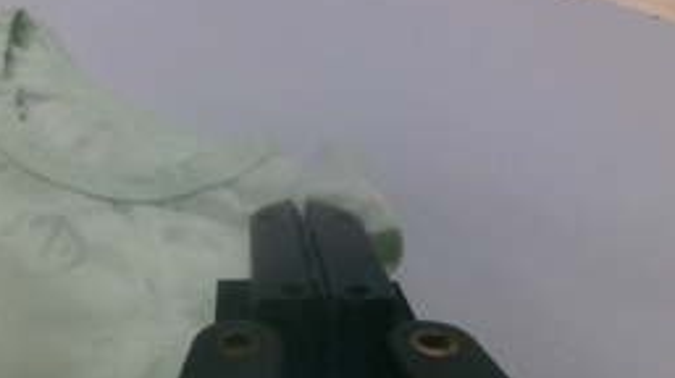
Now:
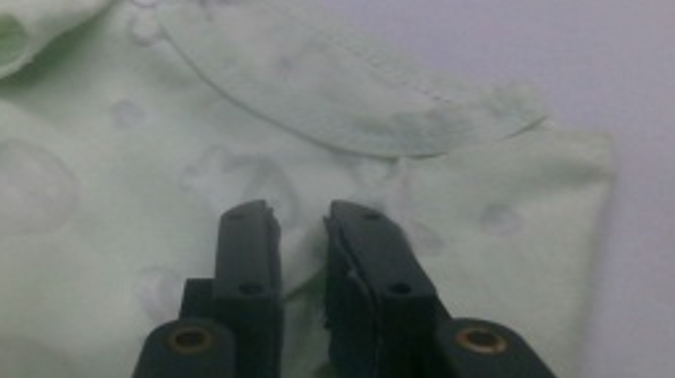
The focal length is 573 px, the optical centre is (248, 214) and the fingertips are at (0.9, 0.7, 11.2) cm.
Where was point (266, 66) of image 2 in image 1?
[68, 146]
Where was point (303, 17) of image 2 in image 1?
[98, 104]
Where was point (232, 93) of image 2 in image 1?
[36, 170]
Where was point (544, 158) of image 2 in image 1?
[273, 184]
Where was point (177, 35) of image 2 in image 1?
out of view
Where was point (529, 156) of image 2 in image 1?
[261, 184]
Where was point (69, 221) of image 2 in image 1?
out of view
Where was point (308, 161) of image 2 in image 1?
[93, 212]
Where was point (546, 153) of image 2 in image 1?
[275, 180]
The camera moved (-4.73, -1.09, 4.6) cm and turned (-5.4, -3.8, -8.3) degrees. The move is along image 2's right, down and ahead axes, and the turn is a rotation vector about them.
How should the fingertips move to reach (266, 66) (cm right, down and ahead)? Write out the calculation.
Same point in image 1: (68, 146)
Lens distortion: small
With the camera's turn undone = (68, 146) rotated by (5.4, 3.8, 8.3) degrees = (122, 70)
Disparity in x = 122 - 266 = -144 px
Pixels from centre = 122 - 248 = -126 px
Depth = (focal length · move right - pixels from centre · move ahead) / disparity = (573 · (-4.73) - (-126) · 4.6) / (-144) = (-2710.29 - (-579.6)) / (-144) = -2130.69 / (-144) = 14.8 cm
Right of the camera = (x - centre x) · depth / focal length = (266 - 248) · 14.8 / 573 = 0.5 cm
Down from the camera = (y - centre y) · depth / focal length = (66 - 214) · 14.8 / 573 = -3.8 cm
From the fingertips = (right, down, depth) - fingertips = (0.5, -3.8, 14.8) - (0.9, 0.7, 11.2) = (-0.4, -4.5, 3.6) cm
Between the fingers? no
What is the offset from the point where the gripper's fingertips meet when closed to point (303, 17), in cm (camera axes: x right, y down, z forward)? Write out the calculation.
Same point in image 1: (98, 104)
Lens distortion: small
With the camera's turn undone = (98, 104) rotated by (5.4, 3.8, 8.3) degrees = (156, 31)
Disparity in x = 156 - 303 = -147 px
Pixels from centre = 156 - 248 = -92 px
Depth = (focal length · move right - pixels from centre · move ahead) / disparity = (573 · (-4.73) - (-92) · 4.6) / (-147) = (-2710.29 - (-423.2)) / (-147) = -2287.09 / (-147) = 15.6 cm
Right of the camera = (x - centre x) · depth / focal length = (303 - 248) · 15.6 / 573 = 1.5 cm
Down from the camera = (y - centre y) · depth / focal length = (17 - 214) · 15.6 / 573 = -5.4 cm
From the fingertips = (right, down, depth) - fingertips = (1.5, -5.4, 15.6) - (0.9, 0.7, 11.2) = (0.6, -6.1, 4.4) cm
Between the fingers? no
